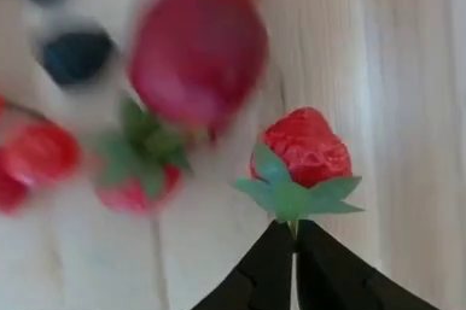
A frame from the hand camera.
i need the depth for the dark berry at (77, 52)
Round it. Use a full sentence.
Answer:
The dark berry at (77, 52) sits 0.14 m from the camera.
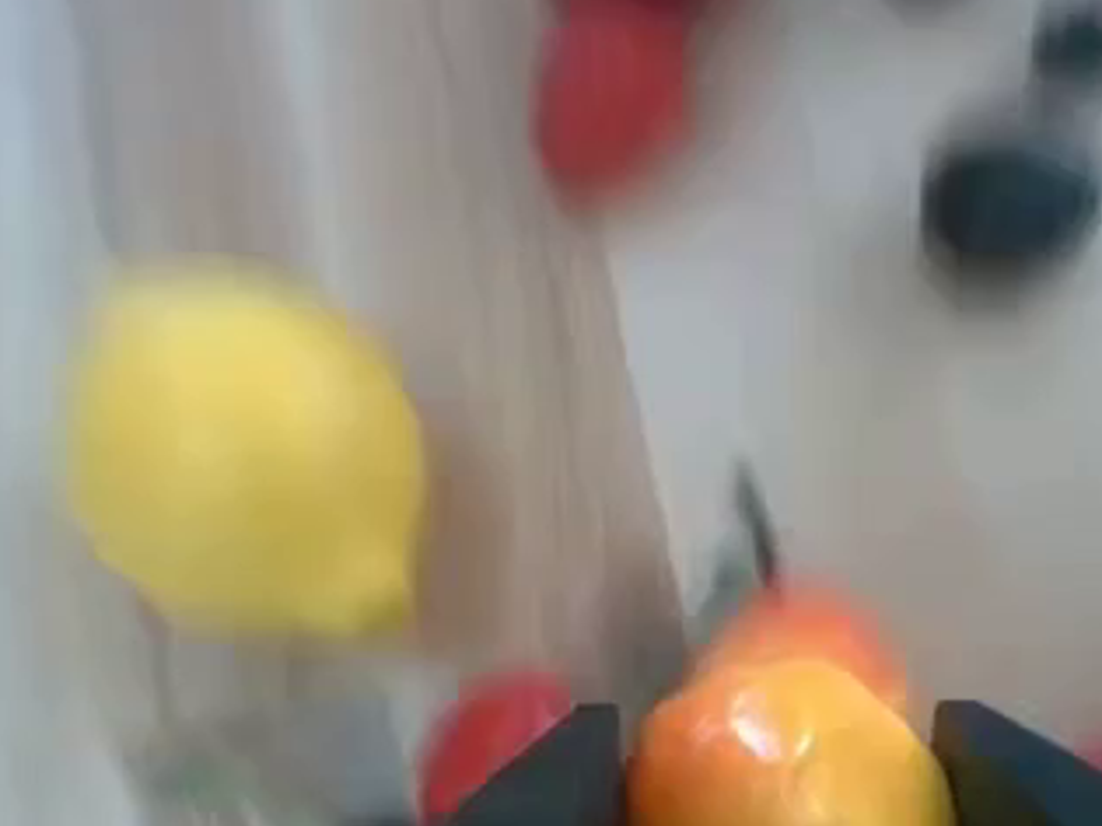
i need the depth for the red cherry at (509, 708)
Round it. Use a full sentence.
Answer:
The red cherry at (509, 708) sits 0.15 m from the camera.
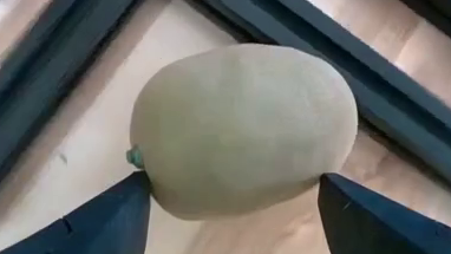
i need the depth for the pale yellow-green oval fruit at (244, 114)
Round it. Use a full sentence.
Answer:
The pale yellow-green oval fruit at (244, 114) sits 0.10 m from the camera.
